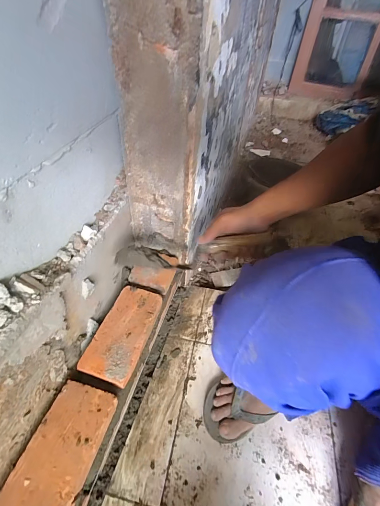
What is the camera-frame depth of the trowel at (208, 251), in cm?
50.8
